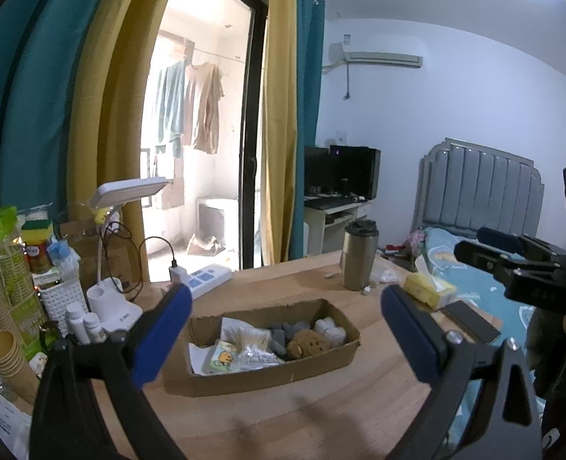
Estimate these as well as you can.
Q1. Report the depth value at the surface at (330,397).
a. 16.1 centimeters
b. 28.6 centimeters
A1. b.

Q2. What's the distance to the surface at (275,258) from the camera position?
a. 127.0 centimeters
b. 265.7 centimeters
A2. a.

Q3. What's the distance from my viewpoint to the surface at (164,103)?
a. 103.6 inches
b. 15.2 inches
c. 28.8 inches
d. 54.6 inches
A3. d.

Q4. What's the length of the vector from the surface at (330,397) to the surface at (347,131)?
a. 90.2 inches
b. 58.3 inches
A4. a.

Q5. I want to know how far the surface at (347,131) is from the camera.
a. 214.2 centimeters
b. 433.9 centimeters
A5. a.

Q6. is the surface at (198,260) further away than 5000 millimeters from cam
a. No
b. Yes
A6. a.

